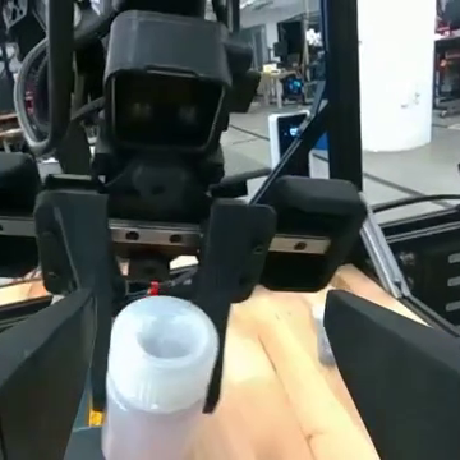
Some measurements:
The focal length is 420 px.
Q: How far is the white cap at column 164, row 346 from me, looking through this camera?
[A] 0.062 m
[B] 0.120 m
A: B
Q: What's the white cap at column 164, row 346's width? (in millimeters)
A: 31 mm
